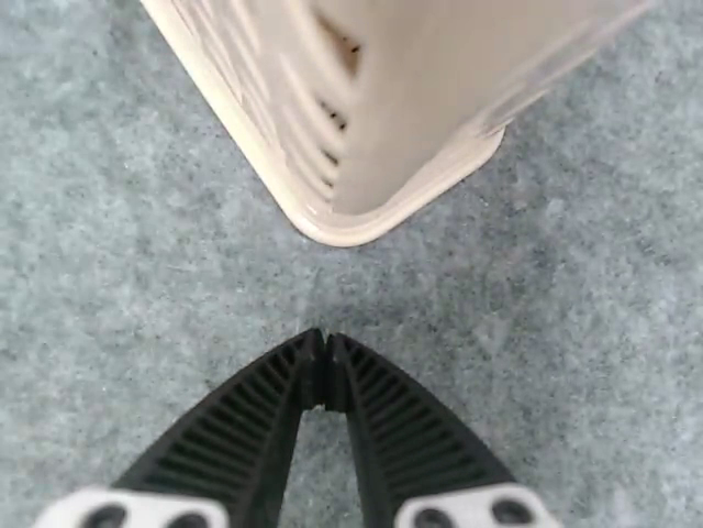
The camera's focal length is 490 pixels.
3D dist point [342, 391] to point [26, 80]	12.1 cm.
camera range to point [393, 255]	14.2 cm.
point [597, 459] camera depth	14.2 cm.
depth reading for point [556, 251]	14.8 cm.
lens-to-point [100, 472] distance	12.8 cm.
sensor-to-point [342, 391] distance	11.7 cm.
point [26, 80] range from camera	13.7 cm.
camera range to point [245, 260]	13.8 cm.
